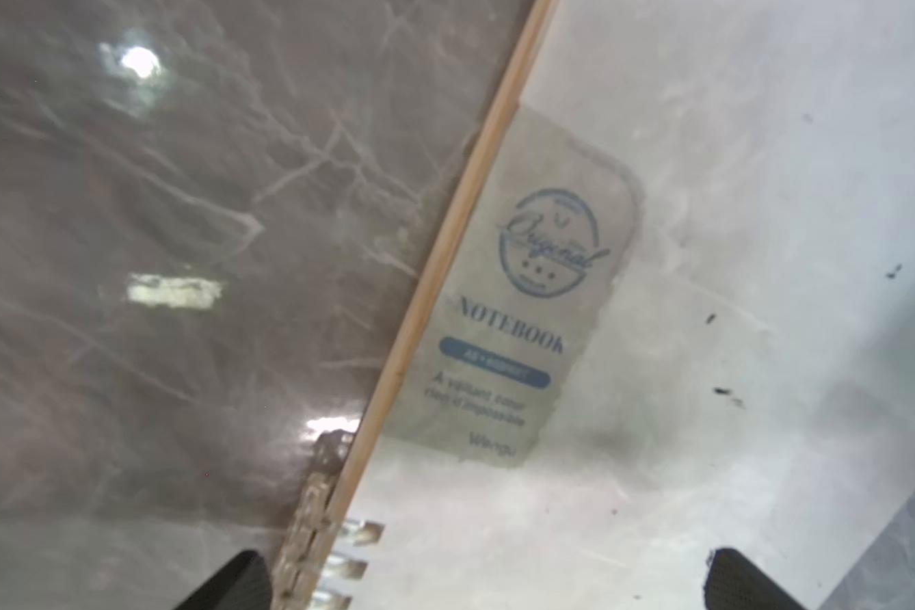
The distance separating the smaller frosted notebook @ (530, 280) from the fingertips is 5.8 centimetres.
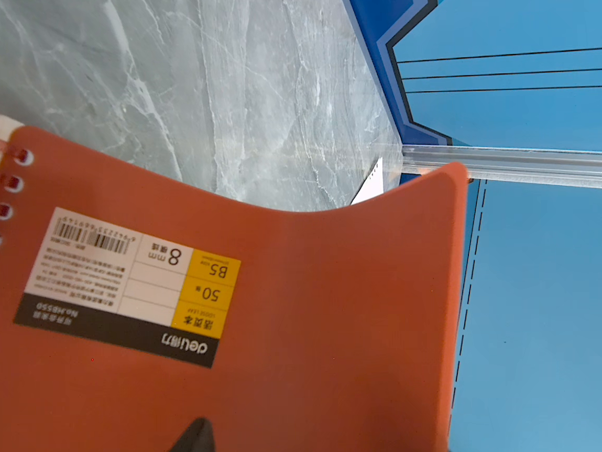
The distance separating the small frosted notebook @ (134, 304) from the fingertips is 7.6 centimetres.
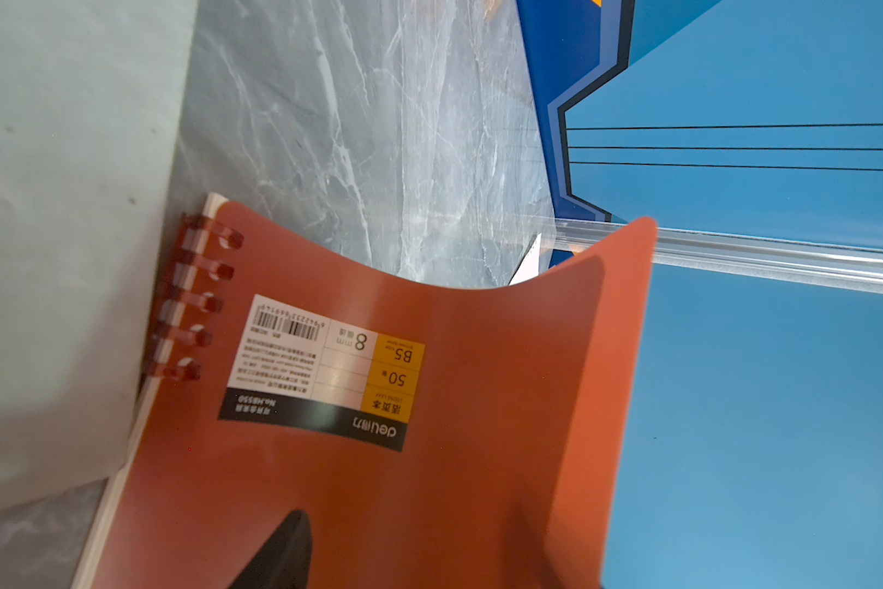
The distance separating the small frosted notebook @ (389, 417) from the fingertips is 5.2 centimetres.
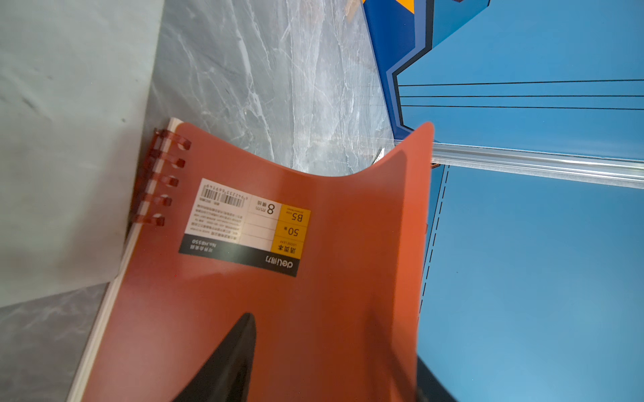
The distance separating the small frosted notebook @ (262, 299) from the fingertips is 5.0 centimetres.
